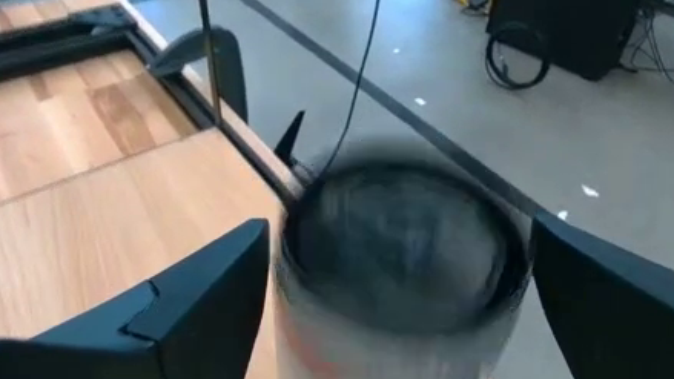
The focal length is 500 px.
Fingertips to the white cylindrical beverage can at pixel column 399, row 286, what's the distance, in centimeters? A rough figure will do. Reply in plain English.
Around 2 cm to the white cylindrical beverage can at pixel column 399, row 286.
